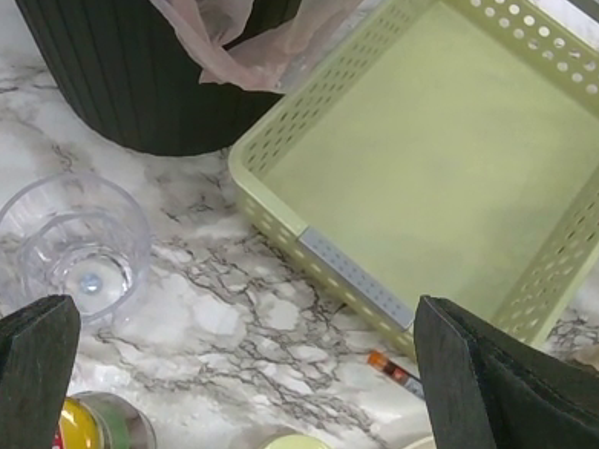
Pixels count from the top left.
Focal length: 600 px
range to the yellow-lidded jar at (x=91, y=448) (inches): 8
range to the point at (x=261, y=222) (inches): 16
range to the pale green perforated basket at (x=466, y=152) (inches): 19
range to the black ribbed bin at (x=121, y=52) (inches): 12
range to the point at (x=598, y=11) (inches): 18
